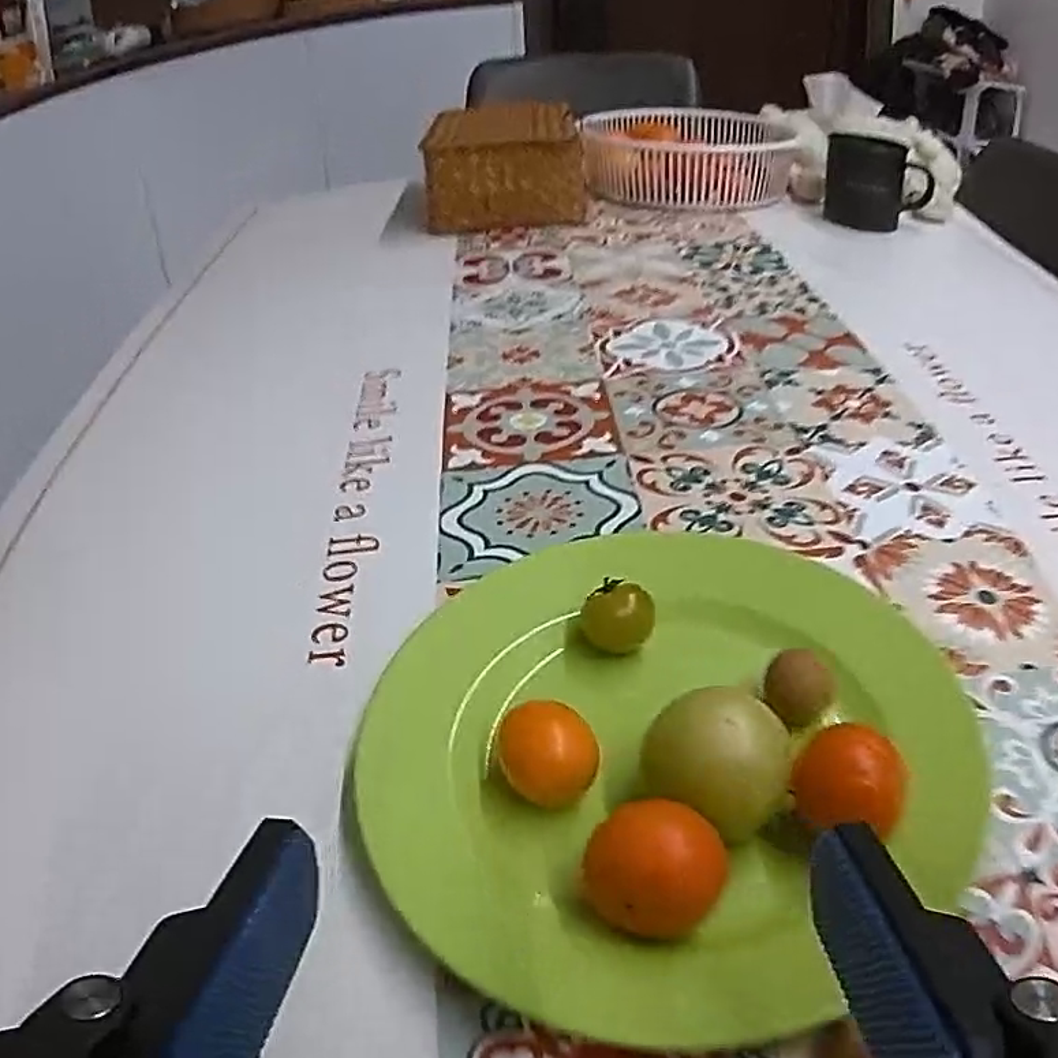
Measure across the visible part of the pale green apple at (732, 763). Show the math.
Actual size ≈ 4.9 cm
Endpoints: (653, 718), (787, 795)
Size in the image = √((787 − 653)² + (795 − 718)²) = 155 px
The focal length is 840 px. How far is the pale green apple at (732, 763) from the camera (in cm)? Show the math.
Depth = focal length × actual size ÷ size in the image = 840 × 4.9 ÷ 155 = 26.6 cm
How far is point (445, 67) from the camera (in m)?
1.50
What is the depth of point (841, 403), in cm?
48.7
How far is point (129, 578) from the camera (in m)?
0.39
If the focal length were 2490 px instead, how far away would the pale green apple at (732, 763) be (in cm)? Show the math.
Depth = focal length × actual size ÷ size in the image = 2490 × 4.9 ÷ 155 = 78.7 cm
